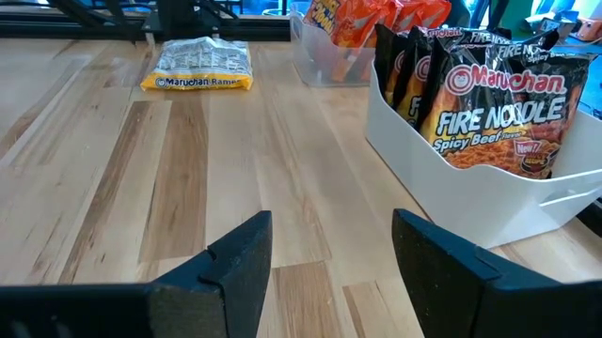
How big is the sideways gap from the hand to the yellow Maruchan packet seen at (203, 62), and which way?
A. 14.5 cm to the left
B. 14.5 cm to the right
A
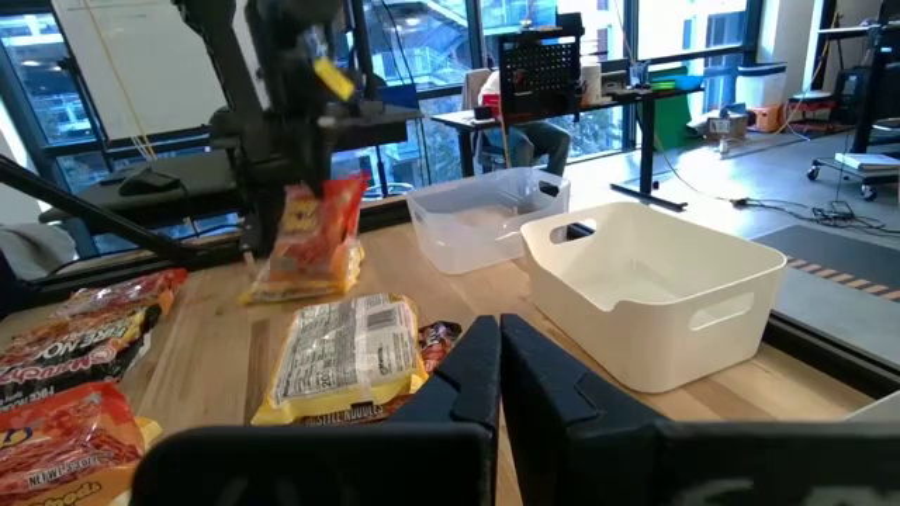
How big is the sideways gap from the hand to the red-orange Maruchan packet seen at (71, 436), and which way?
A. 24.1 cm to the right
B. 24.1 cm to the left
B
